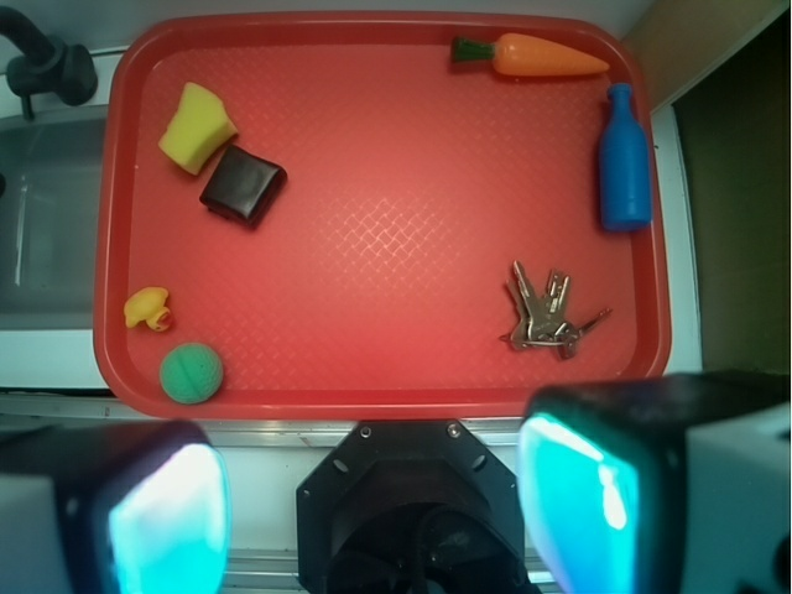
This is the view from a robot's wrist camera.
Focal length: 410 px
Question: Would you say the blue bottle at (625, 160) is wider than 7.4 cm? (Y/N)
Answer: N

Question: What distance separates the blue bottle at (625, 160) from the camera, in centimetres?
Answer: Close to 27.8 cm.

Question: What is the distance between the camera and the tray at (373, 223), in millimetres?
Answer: It's roughly 298 mm from the lens.

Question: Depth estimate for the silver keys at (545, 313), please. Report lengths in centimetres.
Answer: Its depth is about 29.2 cm.

